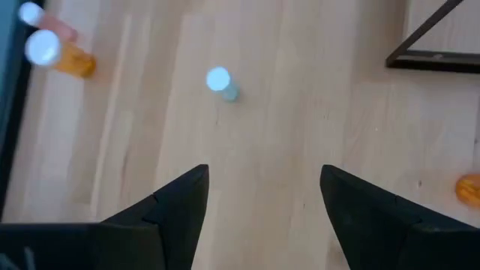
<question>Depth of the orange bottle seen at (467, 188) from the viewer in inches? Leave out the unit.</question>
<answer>10.2</answer>
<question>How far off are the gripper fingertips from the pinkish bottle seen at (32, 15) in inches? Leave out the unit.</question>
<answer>15.6</answer>
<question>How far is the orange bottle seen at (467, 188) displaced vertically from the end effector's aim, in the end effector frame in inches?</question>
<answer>3.4 down</answer>
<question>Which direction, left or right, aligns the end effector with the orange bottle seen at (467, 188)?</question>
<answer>right</answer>
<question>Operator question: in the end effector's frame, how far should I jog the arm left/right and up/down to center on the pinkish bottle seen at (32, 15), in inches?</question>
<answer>11.3 left, then 3.9 up</answer>
